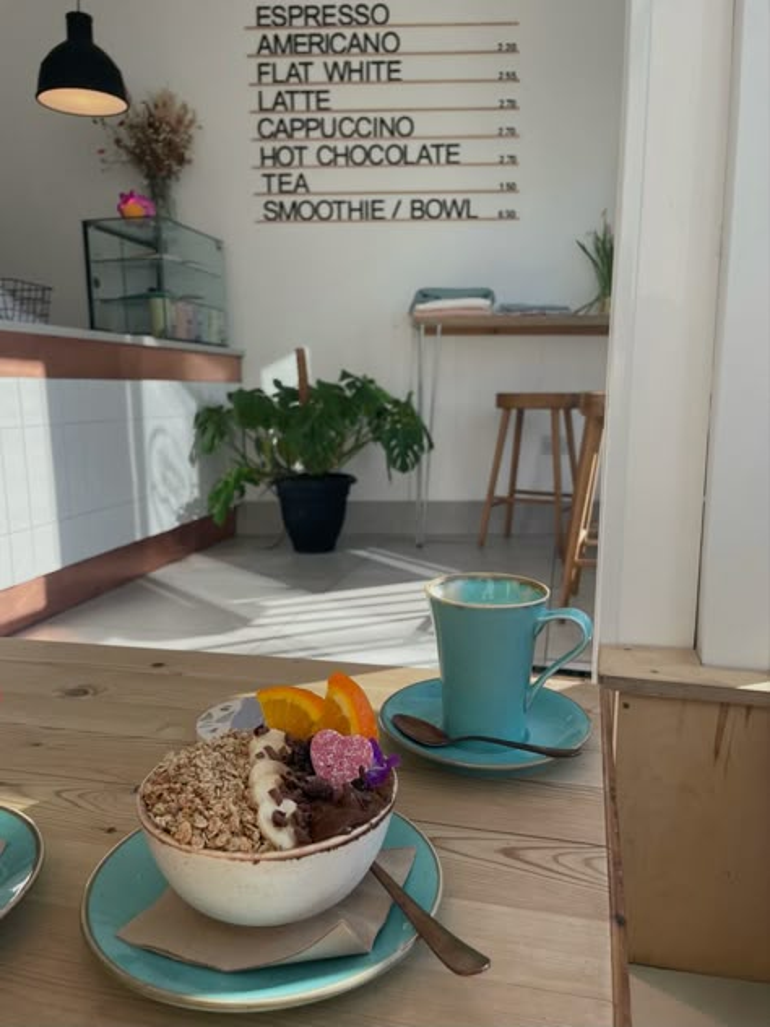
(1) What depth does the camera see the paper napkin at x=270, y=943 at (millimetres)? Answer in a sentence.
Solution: The camera depth at the paper napkin at x=270, y=943 is 582mm.
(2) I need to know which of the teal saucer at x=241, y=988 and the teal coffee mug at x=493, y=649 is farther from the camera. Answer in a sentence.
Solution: Comparing the teal coffee mug at x=493, y=649 and the teal saucer at x=241, y=988, the more distant object is the teal coffee mug.
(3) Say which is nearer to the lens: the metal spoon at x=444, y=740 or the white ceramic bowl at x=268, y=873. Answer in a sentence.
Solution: Of the metal spoon at x=444, y=740 and the white ceramic bowl at x=268, y=873, the shallower in depth is the white ceramic bowl.
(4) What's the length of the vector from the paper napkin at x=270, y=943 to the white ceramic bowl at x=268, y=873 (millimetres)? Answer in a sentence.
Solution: The segment joining the paper napkin at x=270, y=943 and the white ceramic bowl at x=268, y=873 has a length of 49mm.
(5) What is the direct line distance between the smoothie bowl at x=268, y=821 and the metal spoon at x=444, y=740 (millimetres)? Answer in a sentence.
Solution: A straight line from the smoothie bowl at x=268, y=821 to the metal spoon at x=444, y=740 would be 245mm long.
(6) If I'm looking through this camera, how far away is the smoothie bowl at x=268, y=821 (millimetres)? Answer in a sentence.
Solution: Along the camera's viewing axis, the smoothie bowl at x=268, y=821 is 583mm out.
